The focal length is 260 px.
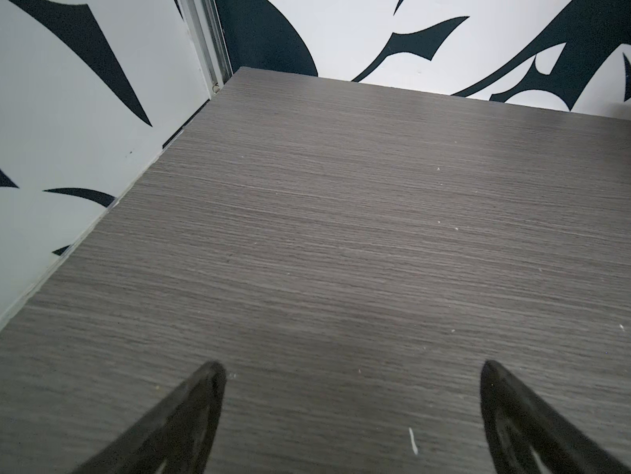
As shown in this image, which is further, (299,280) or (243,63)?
(243,63)

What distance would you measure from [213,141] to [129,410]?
227 mm

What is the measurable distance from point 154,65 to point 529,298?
45.2cm

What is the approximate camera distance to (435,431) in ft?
0.443

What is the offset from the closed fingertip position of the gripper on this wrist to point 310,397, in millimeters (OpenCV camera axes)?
(-13, 35, 54)

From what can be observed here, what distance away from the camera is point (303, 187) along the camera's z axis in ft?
0.817

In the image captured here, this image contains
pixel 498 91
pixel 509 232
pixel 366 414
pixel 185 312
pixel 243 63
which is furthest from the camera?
pixel 243 63

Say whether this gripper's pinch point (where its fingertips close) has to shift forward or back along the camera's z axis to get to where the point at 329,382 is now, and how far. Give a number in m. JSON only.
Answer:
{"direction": "forward", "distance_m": 0.058}

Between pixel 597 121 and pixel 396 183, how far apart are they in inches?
12.31

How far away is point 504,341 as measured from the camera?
0.515ft

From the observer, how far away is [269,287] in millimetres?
190

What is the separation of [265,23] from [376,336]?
0.418m

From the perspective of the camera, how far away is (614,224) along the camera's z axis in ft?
0.668

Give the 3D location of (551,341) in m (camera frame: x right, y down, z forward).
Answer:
(0.152, 0.063, 0.154)

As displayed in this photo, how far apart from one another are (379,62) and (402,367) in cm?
38.2

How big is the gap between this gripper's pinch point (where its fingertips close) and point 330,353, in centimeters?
6.9

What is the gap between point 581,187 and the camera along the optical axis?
23.3 centimetres

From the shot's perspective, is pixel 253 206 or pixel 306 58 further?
pixel 306 58

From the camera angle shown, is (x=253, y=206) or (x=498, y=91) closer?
(x=253, y=206)

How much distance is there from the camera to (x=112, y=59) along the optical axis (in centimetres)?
29.4

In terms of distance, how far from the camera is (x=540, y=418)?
62 mm

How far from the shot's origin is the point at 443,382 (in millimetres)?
147

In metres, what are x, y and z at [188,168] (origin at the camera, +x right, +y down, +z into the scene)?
(-0.119, -0.062, 0.268)

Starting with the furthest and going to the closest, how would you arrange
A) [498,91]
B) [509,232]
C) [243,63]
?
[243,63] → [498,91] → [509,232]

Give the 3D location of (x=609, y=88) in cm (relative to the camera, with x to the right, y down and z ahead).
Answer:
(41.1, -19.3, 31.1)

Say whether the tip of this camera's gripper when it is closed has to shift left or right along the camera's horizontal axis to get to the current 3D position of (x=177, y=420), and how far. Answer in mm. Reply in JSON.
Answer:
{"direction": "left", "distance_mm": 52}

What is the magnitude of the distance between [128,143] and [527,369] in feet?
1.393
